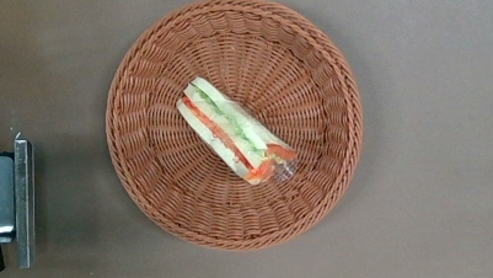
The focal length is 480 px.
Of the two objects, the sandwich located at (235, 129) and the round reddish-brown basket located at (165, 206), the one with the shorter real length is the sandwich.
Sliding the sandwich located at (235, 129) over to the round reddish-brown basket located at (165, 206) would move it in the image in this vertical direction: down.
